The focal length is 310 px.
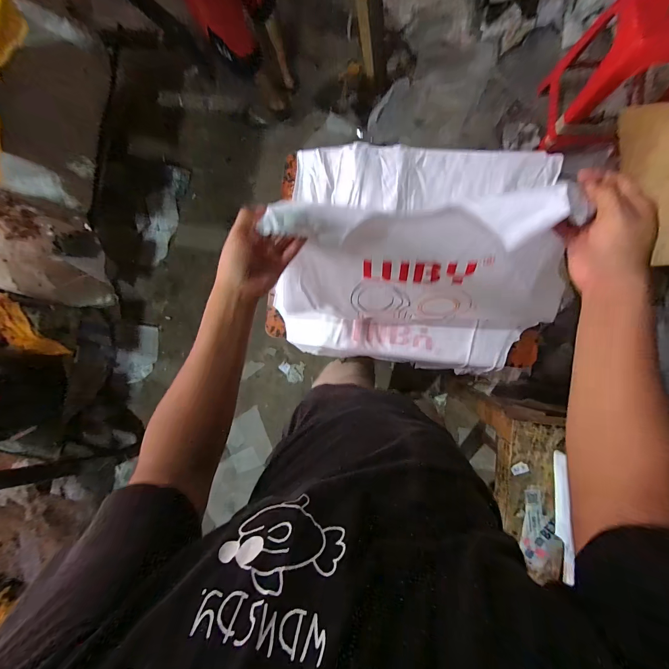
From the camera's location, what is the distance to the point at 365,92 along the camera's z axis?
1.434 m

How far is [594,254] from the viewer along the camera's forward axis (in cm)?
34.8

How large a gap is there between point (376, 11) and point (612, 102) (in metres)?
0.945

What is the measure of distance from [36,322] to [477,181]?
5.891ft

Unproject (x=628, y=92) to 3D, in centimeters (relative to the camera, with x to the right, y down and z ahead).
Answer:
(107.5, -88.4, 111.6)

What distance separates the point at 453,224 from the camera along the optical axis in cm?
41.8

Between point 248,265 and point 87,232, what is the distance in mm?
1516

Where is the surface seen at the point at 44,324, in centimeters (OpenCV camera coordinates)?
(-130.7, -4.6, 137.6)

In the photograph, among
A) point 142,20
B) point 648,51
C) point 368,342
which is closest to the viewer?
point 368,342

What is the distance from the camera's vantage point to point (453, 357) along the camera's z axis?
0.665 meters

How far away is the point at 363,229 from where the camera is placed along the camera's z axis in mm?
441

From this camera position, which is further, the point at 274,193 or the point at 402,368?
the point at 274,193

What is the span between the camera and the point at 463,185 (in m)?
0.672

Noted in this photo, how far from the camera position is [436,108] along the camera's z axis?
4.504 feet

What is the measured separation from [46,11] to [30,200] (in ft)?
2.451

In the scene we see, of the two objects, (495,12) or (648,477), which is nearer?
(648,477)

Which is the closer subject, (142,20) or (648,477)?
(648,477)

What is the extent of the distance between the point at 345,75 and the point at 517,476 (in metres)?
1.721

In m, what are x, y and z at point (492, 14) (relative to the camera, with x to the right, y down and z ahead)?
(0.699, -1.415, 1.351)

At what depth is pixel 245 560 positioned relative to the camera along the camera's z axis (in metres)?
0.208

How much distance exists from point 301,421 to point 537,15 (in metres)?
1.931

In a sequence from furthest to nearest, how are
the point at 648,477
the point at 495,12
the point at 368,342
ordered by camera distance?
the point at 495,12 → the point at 368,342 → the point at 648,477

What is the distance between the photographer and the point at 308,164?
0.733 metres
